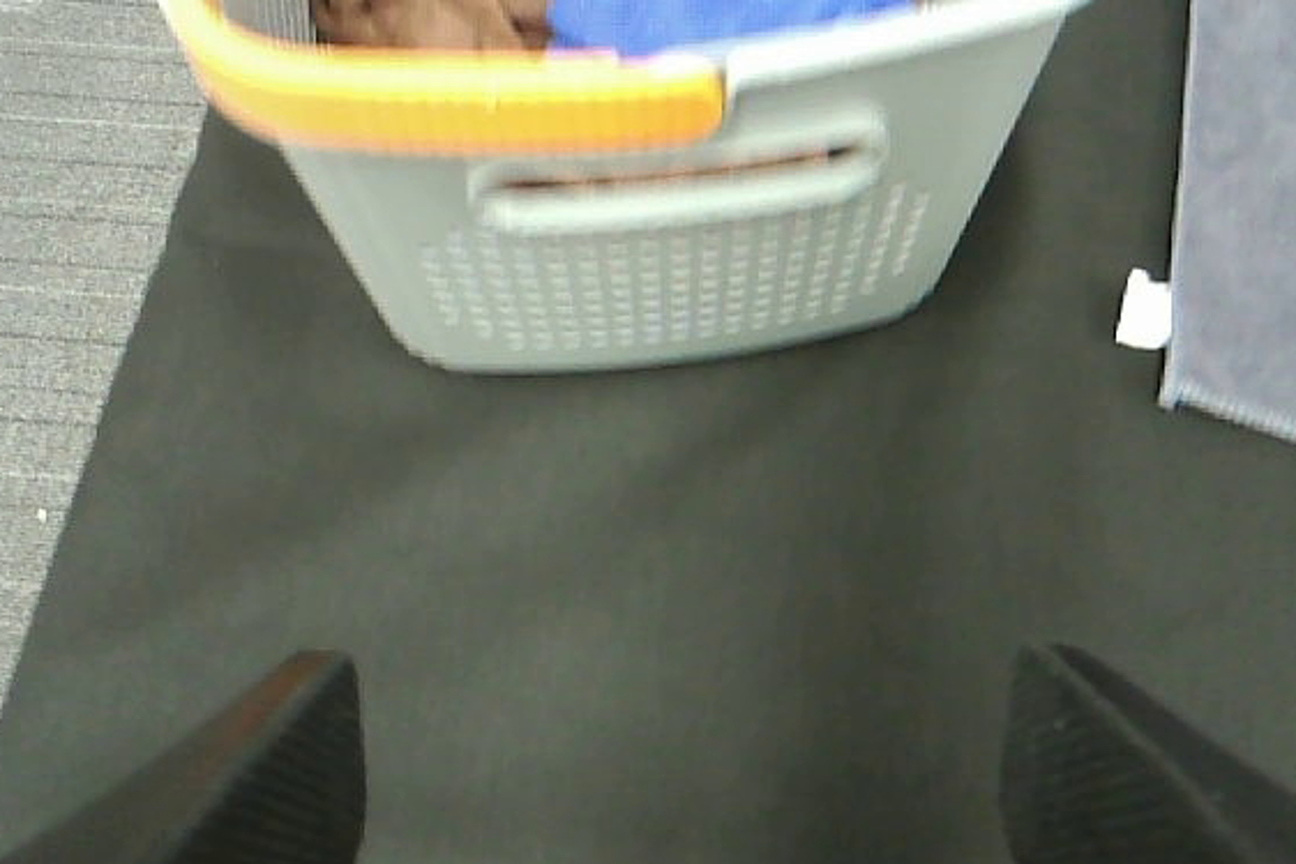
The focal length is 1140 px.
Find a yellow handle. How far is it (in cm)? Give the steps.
Location: (395, 100)
Opposite edges: (170, 14), (660, 145)
Apparent size = √((660 − 170)² + (145 − 14)²) = 507 px
True size ≈ 12.6 cm
Depth = focal length × true size / apparent size = 1140 × 12.6 / 507 = 28.3 cm
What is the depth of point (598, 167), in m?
0.312
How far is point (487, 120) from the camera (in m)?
0.287
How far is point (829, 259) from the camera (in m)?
0.393
